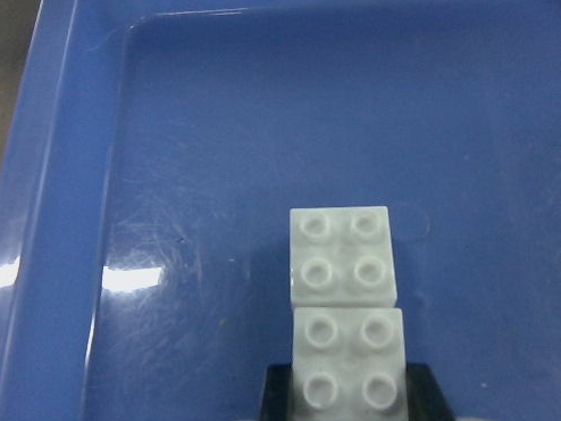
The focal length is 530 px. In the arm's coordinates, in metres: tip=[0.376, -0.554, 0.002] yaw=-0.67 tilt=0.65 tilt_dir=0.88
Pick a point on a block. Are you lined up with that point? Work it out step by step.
Block: at (341, 247)
Where the gripper would land, going straight down: (347, 397)
Gap right in the picture ≈ -0.001 m
Gap up in the picture ≈ 0.040 m
Picture right, in the arm's axes = (cos(yaw), sin(yaw)) = (cos(-0.67), sin(-0.67)) = (0.784, -0.621)
Picture up, in the arm's axes = (-sin(yaw), cos(yaw)) = (0.621, 0.784)
Move = gap right * picture right + gap up * picture up = -0.001 * (0.784, -0.621) + 0.040 * (0.621, 0.784) = (0.024, 0.032) m
Target = tip + move = (0.376, -0.554) + (0.024, 0.032) = (0.400, -0.522) m
Length of the move = sqrt(0.024^2 + 0.032^2) = 0.040 m
Lined up (within 0.02 m)? 0.040 >= 0.02, so no
